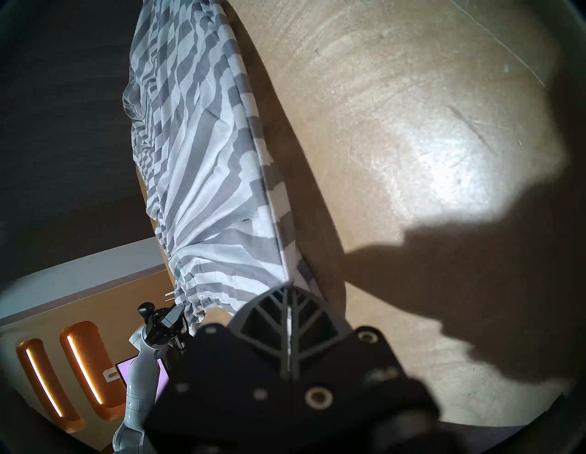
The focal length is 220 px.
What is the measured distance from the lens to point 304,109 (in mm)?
116

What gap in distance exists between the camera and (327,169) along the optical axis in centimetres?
11.7

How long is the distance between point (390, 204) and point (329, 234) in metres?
0.04

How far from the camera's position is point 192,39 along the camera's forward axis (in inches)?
6.74

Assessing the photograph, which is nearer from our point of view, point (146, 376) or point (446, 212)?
point (446, 212)

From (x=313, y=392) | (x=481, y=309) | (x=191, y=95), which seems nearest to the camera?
(x=313, y=392)

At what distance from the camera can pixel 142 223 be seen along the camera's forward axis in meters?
2.16

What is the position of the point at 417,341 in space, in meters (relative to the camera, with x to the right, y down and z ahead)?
(0.064, 0.058, 0.102)

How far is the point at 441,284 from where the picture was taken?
8.7 centimetres

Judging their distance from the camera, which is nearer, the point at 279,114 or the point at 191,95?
the point at 279,114

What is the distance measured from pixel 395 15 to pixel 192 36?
186 millimetres

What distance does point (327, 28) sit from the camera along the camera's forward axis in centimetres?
9.1

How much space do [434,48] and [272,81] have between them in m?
0.09

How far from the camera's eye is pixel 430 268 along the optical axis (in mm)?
89

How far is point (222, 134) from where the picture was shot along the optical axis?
164 millimetres

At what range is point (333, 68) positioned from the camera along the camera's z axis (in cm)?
9.6

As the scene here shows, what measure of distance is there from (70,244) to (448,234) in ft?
8.81

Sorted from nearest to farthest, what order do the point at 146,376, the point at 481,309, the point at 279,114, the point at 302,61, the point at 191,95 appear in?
the point at 481,309 < the point at 302,61 < the point at 279,114 < the point at 191,95 < the point at 146,376

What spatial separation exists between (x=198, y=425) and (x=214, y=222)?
0.18m

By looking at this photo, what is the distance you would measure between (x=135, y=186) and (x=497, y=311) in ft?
7.98

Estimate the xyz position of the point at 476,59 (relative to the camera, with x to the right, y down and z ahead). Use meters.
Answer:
(0.060, -0.054, 0.055)

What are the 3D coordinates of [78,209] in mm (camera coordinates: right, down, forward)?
(-2007, -150, 1808)

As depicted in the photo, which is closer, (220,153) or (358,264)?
(358,264)
